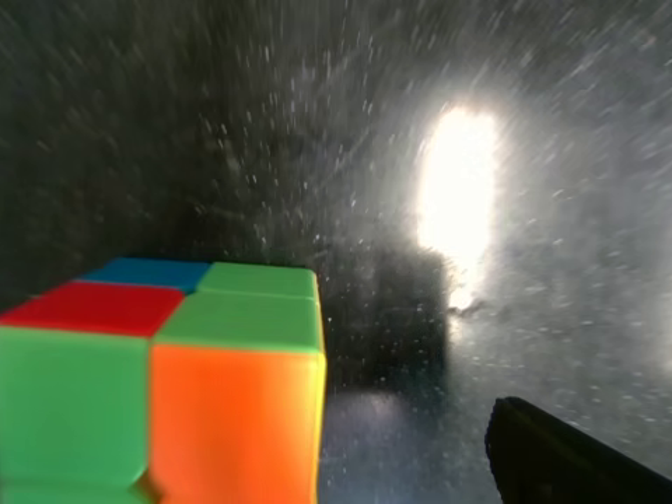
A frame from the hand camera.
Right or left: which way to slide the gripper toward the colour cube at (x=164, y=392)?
From the hand's current position, the colour cube at (x=164, y=392) is to the left.
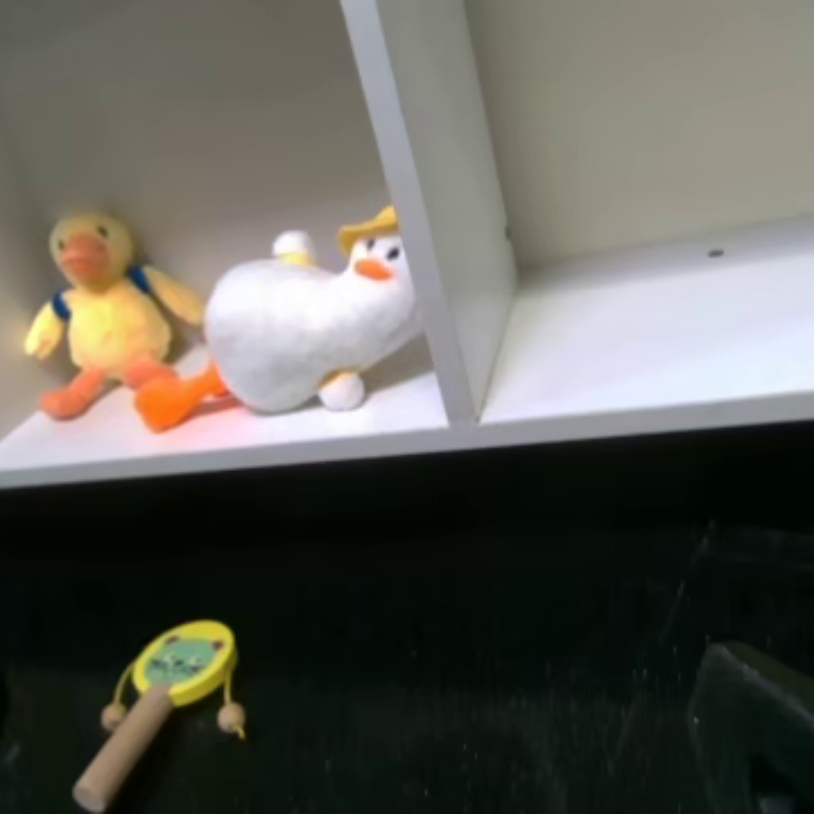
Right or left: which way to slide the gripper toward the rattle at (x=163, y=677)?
From the hand's current position, the rattle at (x=163, y=677) is to the left.
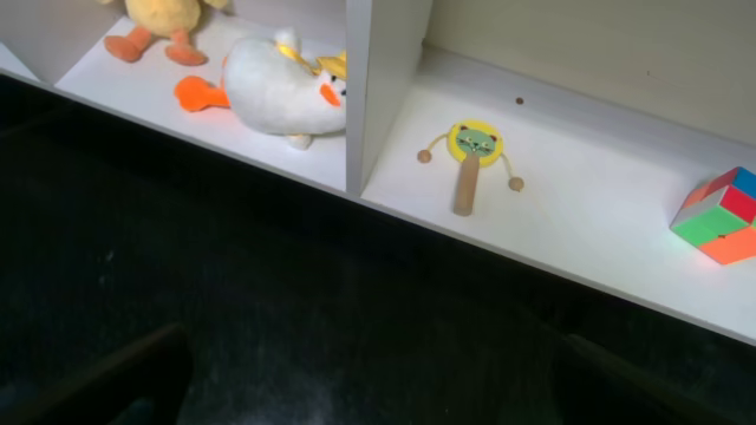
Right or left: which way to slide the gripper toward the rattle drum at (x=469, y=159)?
From the hand's current position, the rattle drum at (x=469, y=159) is to the right.
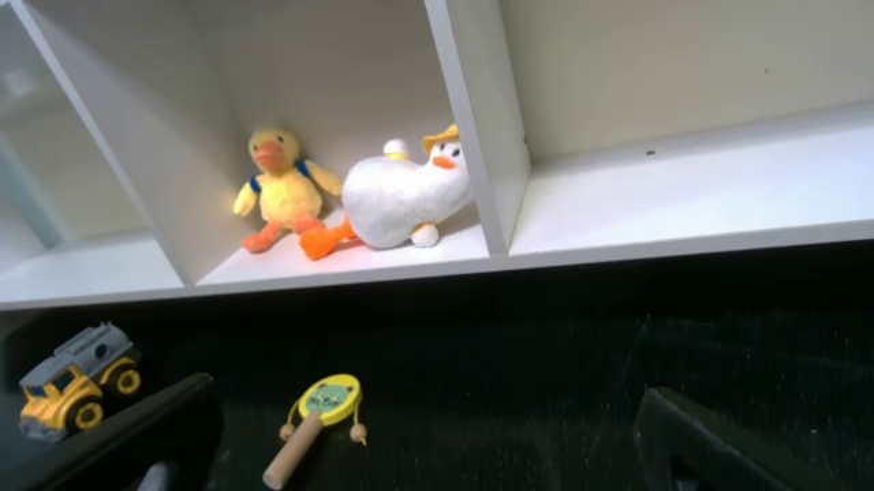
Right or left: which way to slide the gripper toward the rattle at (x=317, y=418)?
From the hand's current position, the rattle at (x=317, y=418) is to the left.
